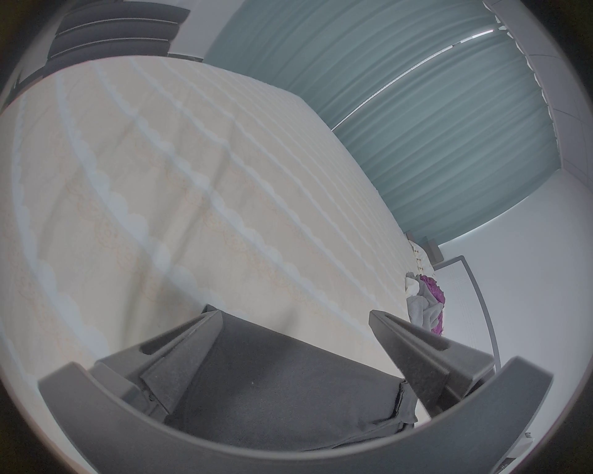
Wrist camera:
Q1. From this vantage point, how far off is point 401,144, in cm?
A1. 109.0 centimetres

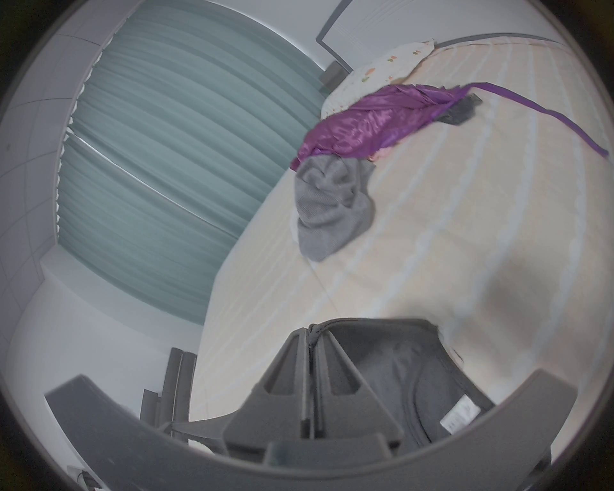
Q2. From this vantage point, how far off is point 435,127, in cm?
A2. 21.7 centimetres

